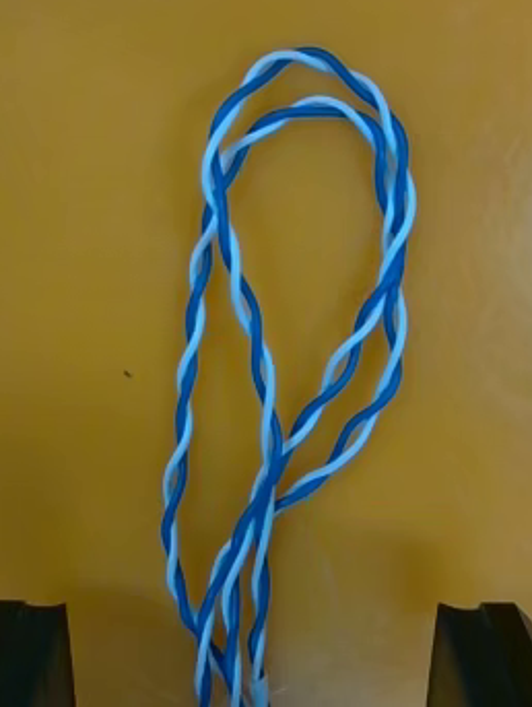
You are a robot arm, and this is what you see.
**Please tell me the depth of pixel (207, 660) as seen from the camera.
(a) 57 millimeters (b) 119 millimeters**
b

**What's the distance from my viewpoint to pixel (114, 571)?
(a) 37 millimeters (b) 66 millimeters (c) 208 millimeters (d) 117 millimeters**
d

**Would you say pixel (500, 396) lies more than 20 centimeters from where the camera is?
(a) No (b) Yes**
a

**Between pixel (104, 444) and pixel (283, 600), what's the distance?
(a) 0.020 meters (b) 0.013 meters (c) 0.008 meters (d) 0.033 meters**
d

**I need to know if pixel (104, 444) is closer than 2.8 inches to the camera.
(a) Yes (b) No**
b

